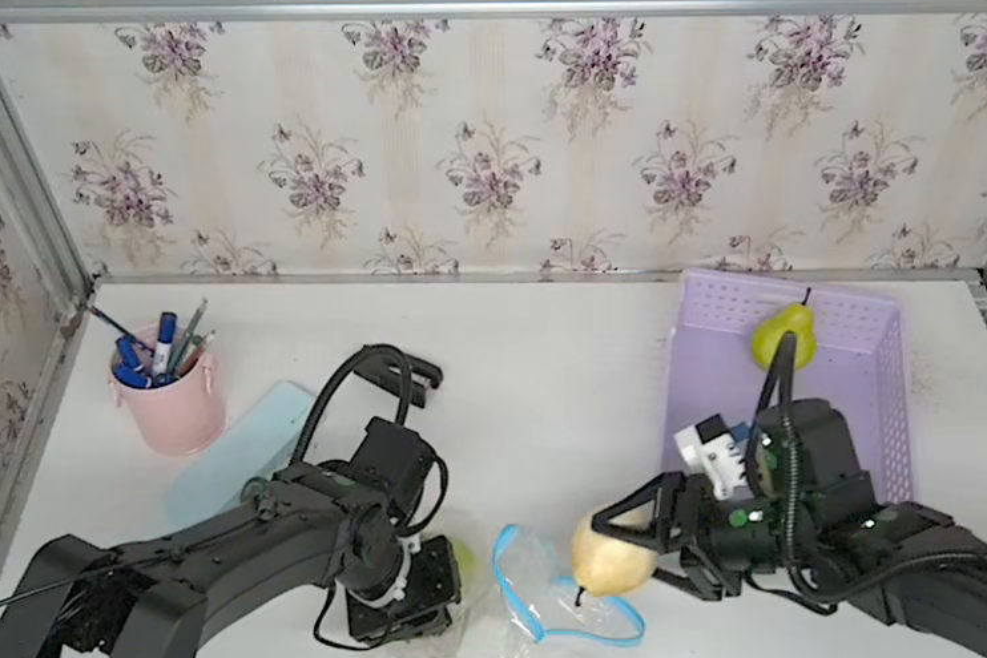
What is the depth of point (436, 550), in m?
0.84
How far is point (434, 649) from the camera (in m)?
0.83
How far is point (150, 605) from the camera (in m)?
0.48
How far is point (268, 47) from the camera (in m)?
1.03
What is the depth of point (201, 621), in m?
0.49
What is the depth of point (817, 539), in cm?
70.3
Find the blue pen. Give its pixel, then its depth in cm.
(168, 322), 101.7 cm
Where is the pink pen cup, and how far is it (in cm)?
(181, 414), 102.8 cm
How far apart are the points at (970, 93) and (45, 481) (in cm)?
110.8
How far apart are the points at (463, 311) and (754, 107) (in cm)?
42.0
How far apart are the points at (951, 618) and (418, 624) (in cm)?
42.6
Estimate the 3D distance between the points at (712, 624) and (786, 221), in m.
0.59
